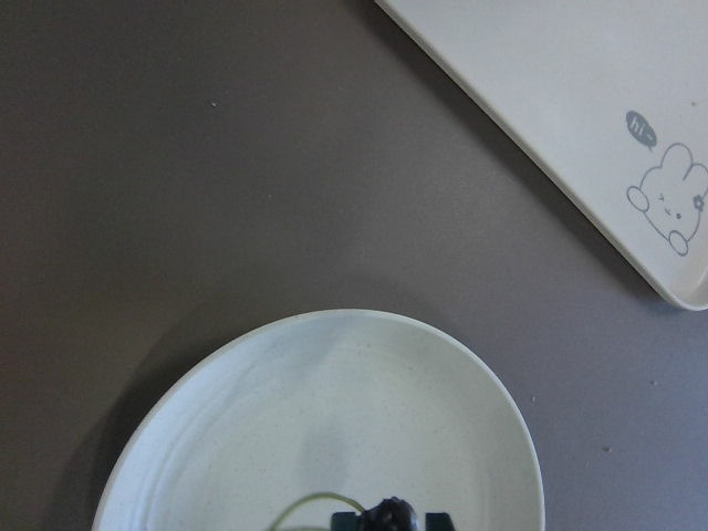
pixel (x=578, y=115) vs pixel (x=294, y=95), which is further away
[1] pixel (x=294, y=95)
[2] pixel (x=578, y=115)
[2] pixel (x=578, y=115)

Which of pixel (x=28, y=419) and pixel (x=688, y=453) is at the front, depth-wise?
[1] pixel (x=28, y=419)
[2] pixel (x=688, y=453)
[1] pixel (x=28, y=419)

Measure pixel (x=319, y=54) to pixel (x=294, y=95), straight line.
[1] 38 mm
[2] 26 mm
[2] 26 mm

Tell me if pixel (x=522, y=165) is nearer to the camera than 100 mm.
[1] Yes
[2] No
[2] No

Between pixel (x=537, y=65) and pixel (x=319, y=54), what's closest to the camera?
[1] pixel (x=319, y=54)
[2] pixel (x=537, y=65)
[1] pixel (x=319, y=54)

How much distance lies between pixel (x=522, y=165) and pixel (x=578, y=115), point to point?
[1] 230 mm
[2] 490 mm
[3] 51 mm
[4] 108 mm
[3] 51 mm

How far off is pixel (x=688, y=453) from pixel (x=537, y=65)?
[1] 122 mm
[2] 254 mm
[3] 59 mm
[2] 254 mm

